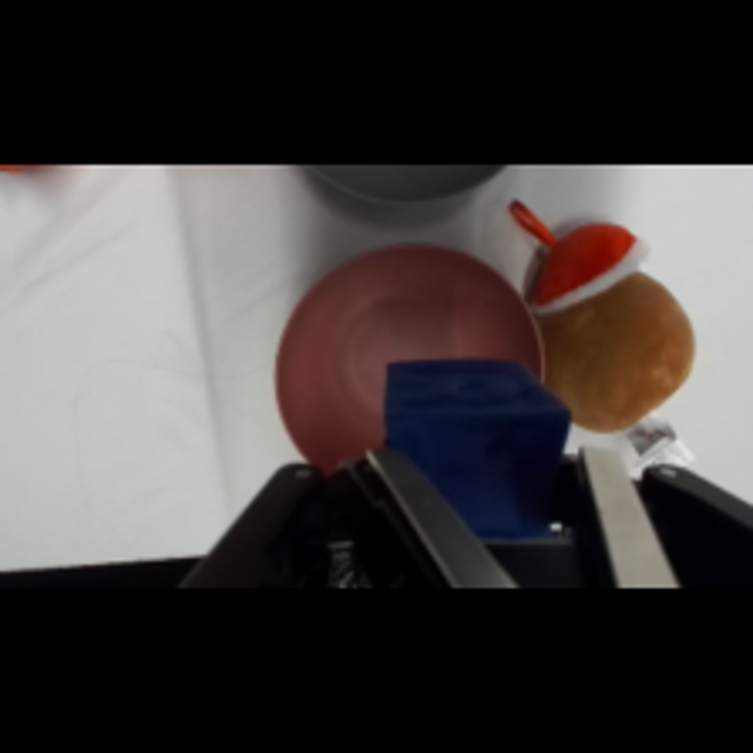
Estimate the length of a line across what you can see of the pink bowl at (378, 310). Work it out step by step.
Real size ≈ 16.4 cm
Opposite edges: (279, 394), (512, 289)
Size in pixels = √((512 - 279)² + (394 - 289)²) = 256 px
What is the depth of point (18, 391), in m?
0.306
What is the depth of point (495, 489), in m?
0.123
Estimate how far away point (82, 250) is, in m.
0.281
